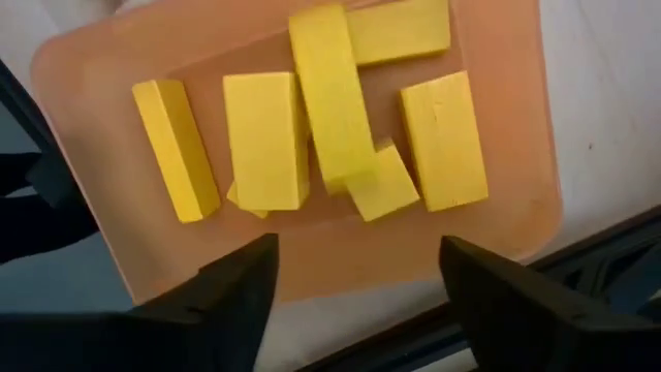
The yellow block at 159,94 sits 0.169 m from the camera.
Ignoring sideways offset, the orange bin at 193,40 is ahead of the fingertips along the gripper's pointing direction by 0.110 m.
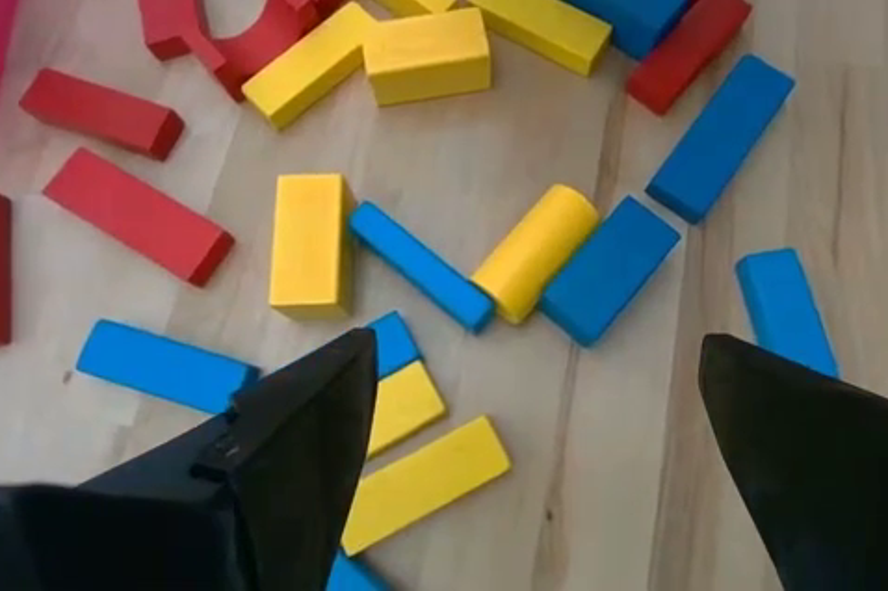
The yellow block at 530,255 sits 0.262 m from the camera.
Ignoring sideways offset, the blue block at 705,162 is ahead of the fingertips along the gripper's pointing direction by 0.191 m.
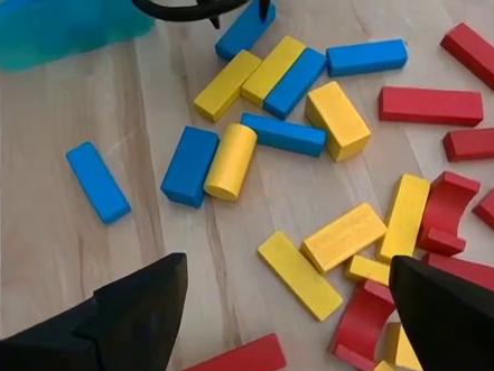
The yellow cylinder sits 0.307 m from the camera.
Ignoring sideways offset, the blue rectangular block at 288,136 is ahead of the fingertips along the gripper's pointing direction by 0.219 m.
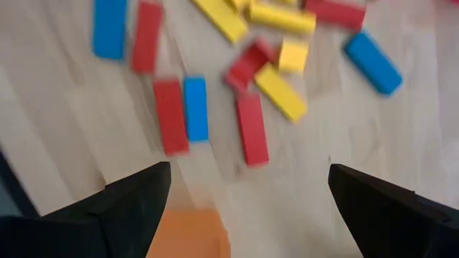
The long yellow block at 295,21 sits 0.256 m from the camera.
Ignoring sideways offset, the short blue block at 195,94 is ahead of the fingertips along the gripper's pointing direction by 0.171 m.
